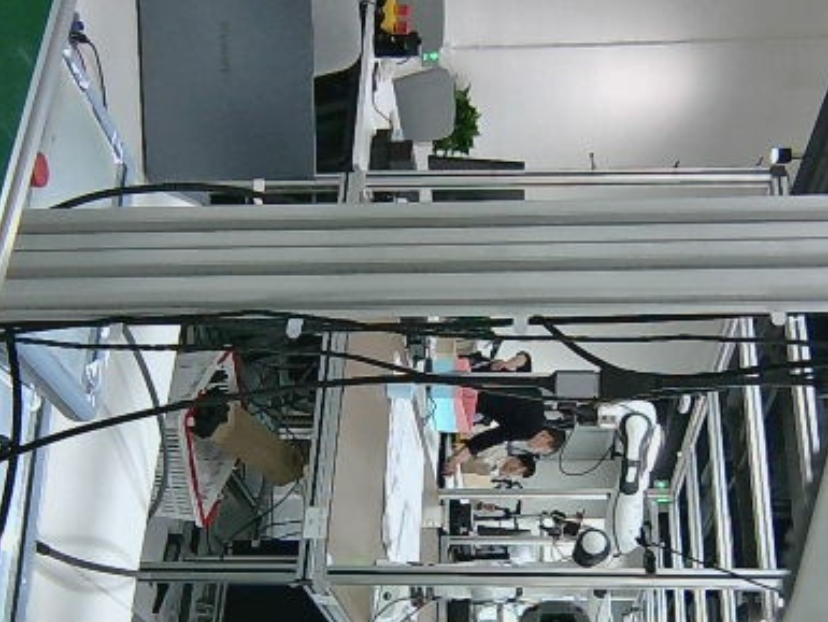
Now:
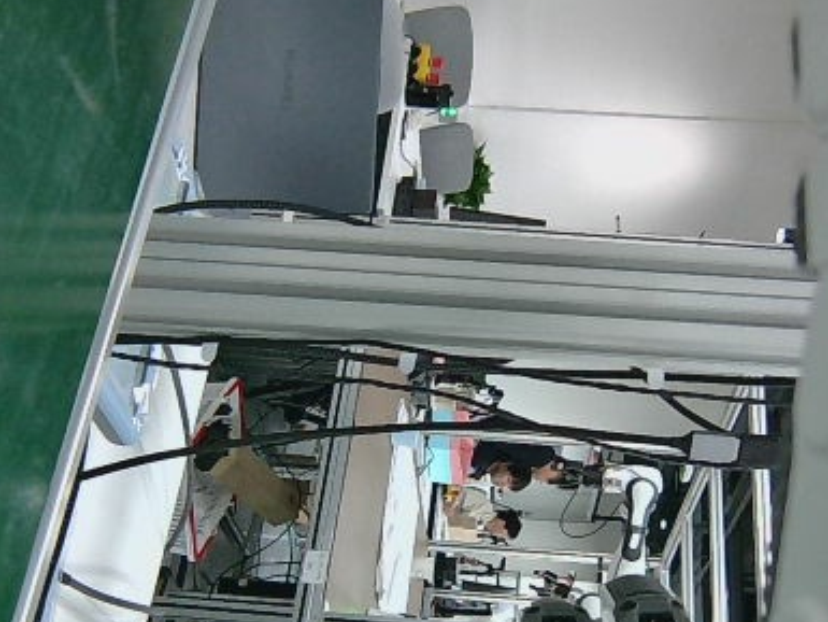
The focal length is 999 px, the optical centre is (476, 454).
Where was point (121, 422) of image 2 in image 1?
[75, 400]
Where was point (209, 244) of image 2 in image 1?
[104, 234]
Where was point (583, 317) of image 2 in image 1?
[447, 275]
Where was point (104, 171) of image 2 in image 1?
out of view
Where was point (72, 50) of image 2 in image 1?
out of view
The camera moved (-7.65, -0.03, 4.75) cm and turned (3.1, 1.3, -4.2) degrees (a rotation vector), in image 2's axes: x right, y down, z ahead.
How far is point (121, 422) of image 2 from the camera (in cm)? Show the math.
Match in image 1: (75, 400)
Lens distortion: small
Corrected for the turn = (75, 400) rotated by (-3.1, -1.3, 4.2) degrees = (52, 424)
Parallax in x = 52 - 121 = -69 px
Pixels from centre = 52 - 476 = -424 px
Depth = (focal length * move right - pixels from centre * move ahead) / parallax = (999 * (-7.65) - (-424) * 4.75) / (-69) = (-7642.35 - (-2014)) / (-69) = -5628.35 / (-69) = 81.6 cm
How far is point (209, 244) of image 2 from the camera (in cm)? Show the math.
Match in image 1: (104, 234)
Lens distortion: small
Corrected for the turn = (104, 234) rotated by (-3.1, -1.3, 4.2) degrees = (97, 261)
Parallax in x = 97 - 209 = -112 px
Pixels from centre = 97 - 476 = -379 px
Depth = (focal length * move right - pixels from centre * move ahead) / parallax = (999 * (-7.65) - (-379) * 4.75) / (-112) = (-7642.35 - (-1800.25)) / (-112) = -5842.1 / (-112) = 52.2 cm
